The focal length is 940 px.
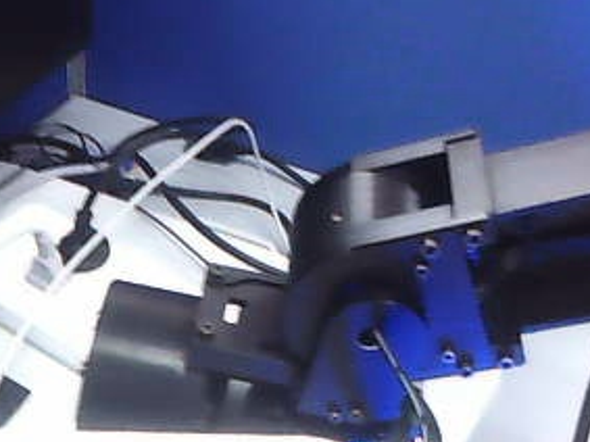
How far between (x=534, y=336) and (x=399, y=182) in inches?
18.36

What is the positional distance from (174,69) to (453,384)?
0.405 m

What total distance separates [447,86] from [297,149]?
15.1 centimetres

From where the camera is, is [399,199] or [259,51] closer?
[399,199]

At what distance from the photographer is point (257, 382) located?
31.4cm

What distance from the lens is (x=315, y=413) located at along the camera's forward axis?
0.312m

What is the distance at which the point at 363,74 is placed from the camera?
78.9cm

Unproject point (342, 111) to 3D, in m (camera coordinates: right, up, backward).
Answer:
(0.040, 0.093, -0.817)

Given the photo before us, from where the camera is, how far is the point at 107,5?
0.857 meters

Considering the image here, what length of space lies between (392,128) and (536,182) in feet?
1.739

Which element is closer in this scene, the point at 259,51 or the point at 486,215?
the point at 486,215

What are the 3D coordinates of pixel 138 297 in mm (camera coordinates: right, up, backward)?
(-53, -26, -318)

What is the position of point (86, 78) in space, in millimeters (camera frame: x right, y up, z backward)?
(-202, 139, -917)

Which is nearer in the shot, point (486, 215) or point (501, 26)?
point (486, 215)

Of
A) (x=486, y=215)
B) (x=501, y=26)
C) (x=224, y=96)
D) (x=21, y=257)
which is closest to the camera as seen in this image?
(x=486, y=215)

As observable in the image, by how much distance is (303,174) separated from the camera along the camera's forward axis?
0.860m

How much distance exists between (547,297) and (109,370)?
0.139 metres

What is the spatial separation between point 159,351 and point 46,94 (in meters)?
0.622

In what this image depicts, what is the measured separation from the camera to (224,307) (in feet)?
1.053

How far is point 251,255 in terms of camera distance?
28.56 inches

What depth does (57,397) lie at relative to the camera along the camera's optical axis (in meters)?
0.573

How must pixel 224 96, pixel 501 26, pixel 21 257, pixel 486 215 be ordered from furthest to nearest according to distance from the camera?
pixel 224 96 > pixel 501 26 > pixel 21 257 > pixel 486 215

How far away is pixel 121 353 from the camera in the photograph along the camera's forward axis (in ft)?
1.002
